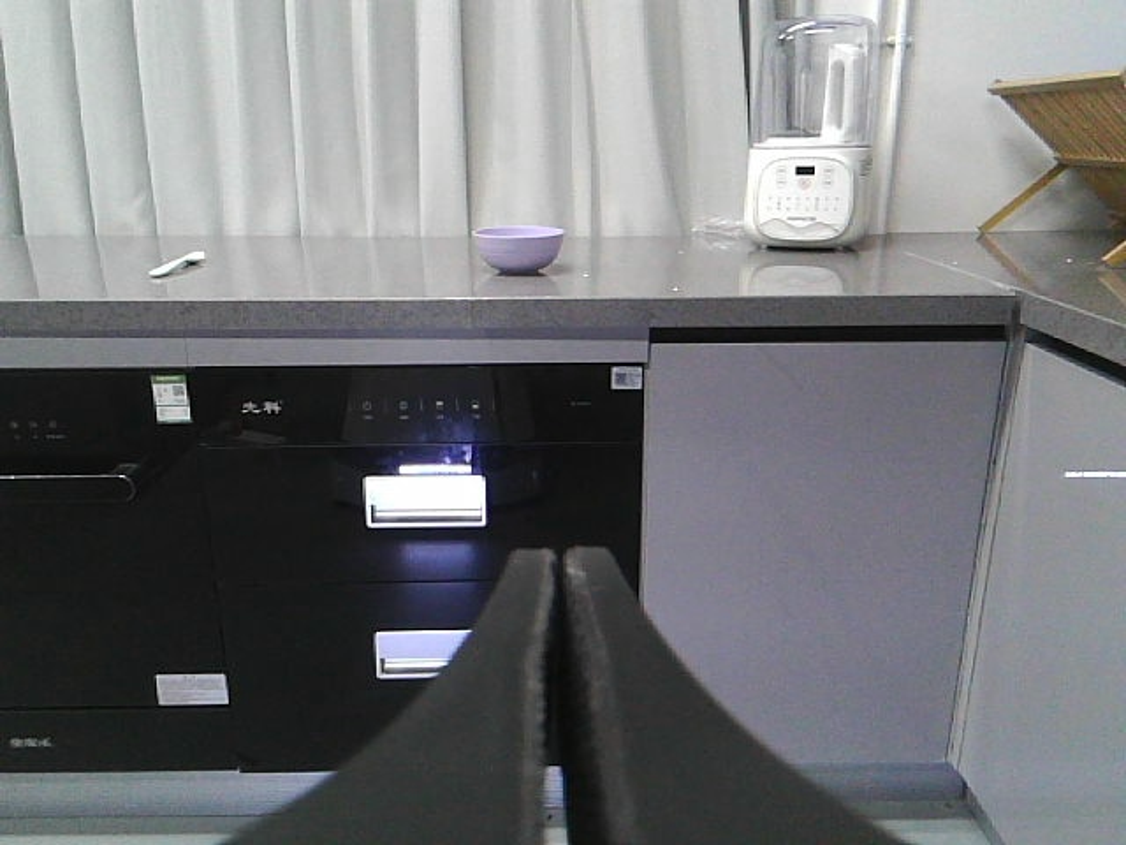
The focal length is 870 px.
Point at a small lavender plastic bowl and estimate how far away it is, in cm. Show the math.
Location: (519, 247)
Edge pixels: (479, 250), (560, 250)
Size in the image = 560 - 479 = 81 px
True size: about 11.5 cm
Distance from the camera = focal length * true size / size in the image = 870 * 11.5 / 81 = 123.5 cm
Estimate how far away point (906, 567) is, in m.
1.226
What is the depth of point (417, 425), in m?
1.155
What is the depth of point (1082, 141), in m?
1.472
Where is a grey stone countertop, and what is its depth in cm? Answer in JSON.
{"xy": [792, 291], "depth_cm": 111.9}
